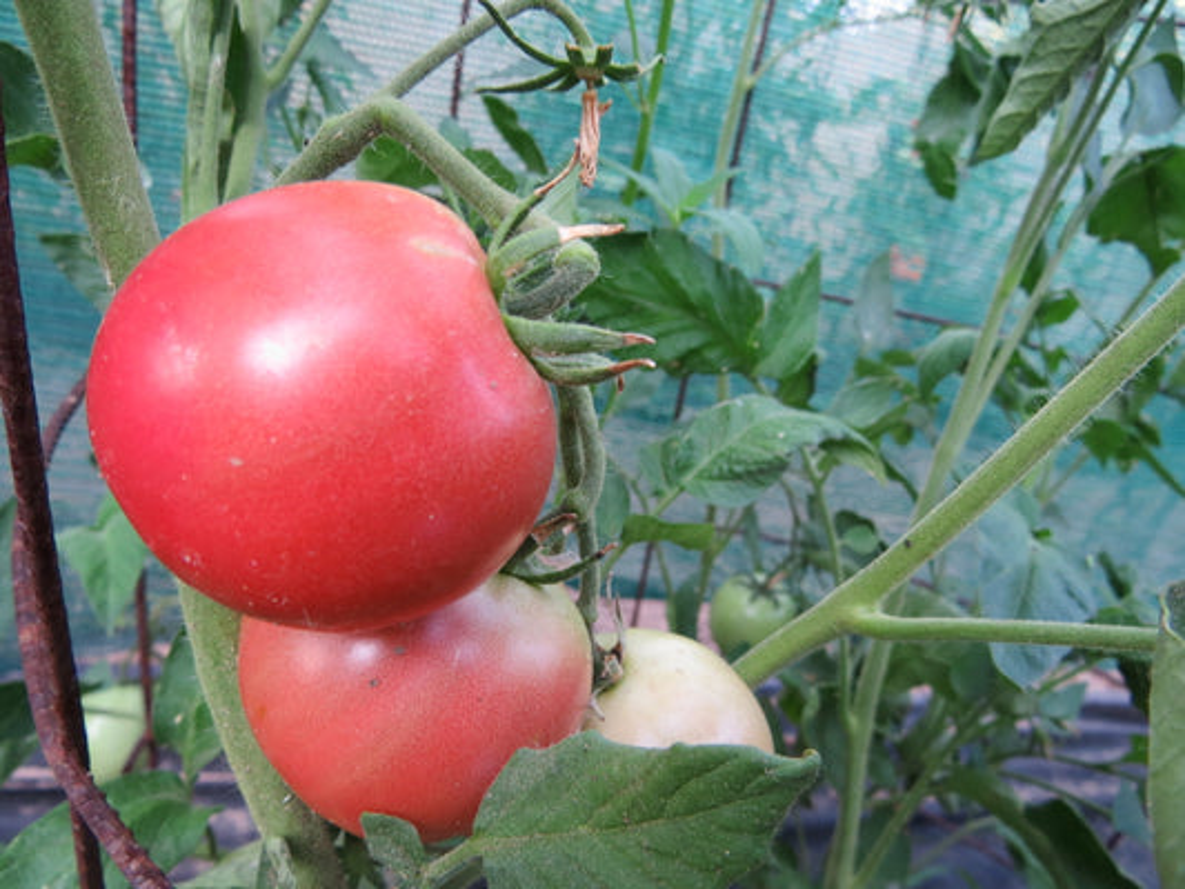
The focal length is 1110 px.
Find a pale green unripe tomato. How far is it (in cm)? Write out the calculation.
Pixel: (676, 696)
Endpoints: (601, 692), (768, 723)
Apparent span = sqrt((768 - 601)^2 + (723 - 692)^2) = 170 px
Physical span: about 4.1 cm
Depth = focal length * physical span / apparent span = 1110 * 4.1 / 170 = 26.8 cm
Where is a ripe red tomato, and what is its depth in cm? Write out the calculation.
Pixel: (323, 405)
Endpoints: (132, 276), (519, 543)
Apparent span = sqrt((519 - 132)^2 + (543 - 276)^2) = 470 px
Physical span: about 7.8 cm
Depth = focal length * physical span / apparent span = 1110 * 7.8 / 470 = 18.4 cm
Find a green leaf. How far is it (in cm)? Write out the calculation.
Pixel: (739, 450)
Endpoints: (652, 472), (839, 421)
Apparent span = sqrt((839 - 652)^2 + (472 - 421)^2) = 194 px
Physical span: about 6.2 cm
Depth = focal length * physical span / apparent span = 1110 * 6.2 / 194 = 35.5 cm
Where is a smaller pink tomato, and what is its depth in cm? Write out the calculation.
Pixel: (416, 705)
Endpoints: (256, 736), (590, 661)
Apparent span = sqrt((590 - 256)^2 + (736 - 661)^2) = 342 px
Physical span: about 6.9 cm
Depth = focal length * physical span / apparent span = 1110 * 6.9 / 342 = 22.4 cm
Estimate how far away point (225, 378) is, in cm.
18.1
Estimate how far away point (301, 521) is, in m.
0.181
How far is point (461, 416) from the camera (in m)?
0.183
